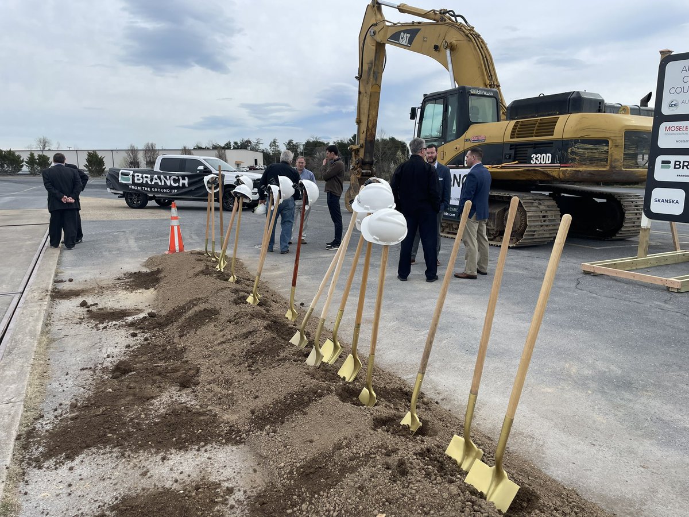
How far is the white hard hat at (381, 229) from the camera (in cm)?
295.3
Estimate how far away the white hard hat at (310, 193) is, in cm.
535.2
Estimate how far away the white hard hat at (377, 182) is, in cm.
373.0
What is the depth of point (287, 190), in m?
5.488
